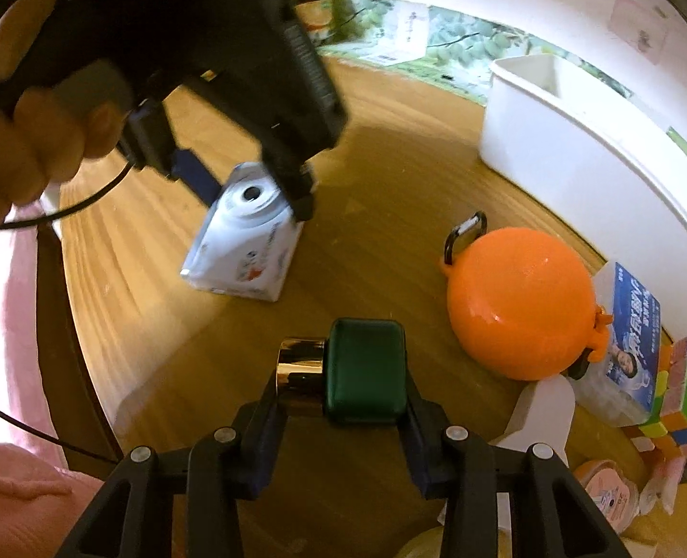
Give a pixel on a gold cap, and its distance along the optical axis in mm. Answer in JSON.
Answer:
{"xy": [302, 370], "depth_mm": 91}

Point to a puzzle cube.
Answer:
(682, 394)

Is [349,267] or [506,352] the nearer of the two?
[506,352]

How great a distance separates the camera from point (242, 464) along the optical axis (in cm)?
6.1

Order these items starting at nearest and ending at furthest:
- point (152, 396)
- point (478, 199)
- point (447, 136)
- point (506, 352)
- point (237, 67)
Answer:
point (237, 67)
point (506, 352)
point (152, 396)
point (478, 199)
point (447, 136)

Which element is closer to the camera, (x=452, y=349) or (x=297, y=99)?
(x=297, y=99)

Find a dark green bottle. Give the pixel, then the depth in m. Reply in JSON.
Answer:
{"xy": [366, 370], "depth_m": 0.086}

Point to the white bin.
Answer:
[577,154]

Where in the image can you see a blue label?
(635, 341)

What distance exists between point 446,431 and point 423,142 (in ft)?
0.739

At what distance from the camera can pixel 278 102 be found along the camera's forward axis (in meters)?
0.082

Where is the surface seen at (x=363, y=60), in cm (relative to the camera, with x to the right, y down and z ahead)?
(2.9, -32.5, 34.9)

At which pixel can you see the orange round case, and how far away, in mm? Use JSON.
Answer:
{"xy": [522, 303], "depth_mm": 104}

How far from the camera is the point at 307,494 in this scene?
0.345 feet

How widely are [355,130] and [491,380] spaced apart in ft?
0.724

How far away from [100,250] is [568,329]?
316 millimetres

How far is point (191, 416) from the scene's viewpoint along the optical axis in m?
0.124

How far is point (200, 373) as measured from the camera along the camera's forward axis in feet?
0.445

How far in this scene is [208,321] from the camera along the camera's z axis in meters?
0.150

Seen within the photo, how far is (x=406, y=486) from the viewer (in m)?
0.105

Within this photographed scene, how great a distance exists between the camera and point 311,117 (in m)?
0.090

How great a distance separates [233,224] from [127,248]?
11.1 cm

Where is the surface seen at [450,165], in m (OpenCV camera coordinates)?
(0.083, -0.090, 0.208)
